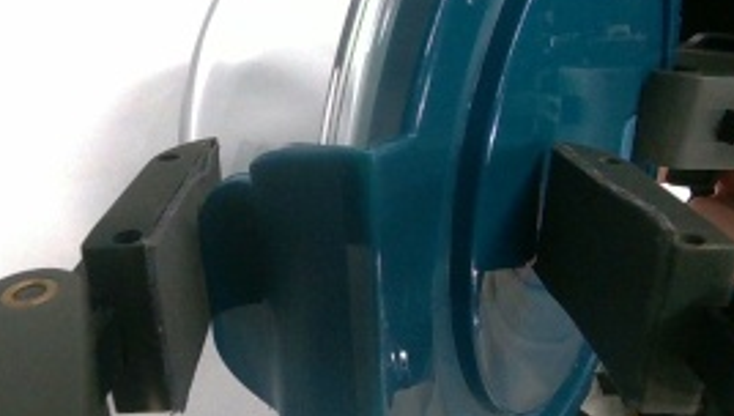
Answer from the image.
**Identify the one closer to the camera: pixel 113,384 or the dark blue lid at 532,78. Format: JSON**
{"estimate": "pixel 113,384"}

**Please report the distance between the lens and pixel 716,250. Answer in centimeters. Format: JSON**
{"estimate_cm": 7.7}

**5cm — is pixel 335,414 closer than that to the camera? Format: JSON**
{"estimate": false}

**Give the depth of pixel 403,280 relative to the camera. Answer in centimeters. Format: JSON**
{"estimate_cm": 8.9}

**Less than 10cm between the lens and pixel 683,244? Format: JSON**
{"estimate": true}

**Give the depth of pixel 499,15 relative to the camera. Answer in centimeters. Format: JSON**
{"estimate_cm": 9.7}

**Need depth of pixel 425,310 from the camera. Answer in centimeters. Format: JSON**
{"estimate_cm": 9.6}

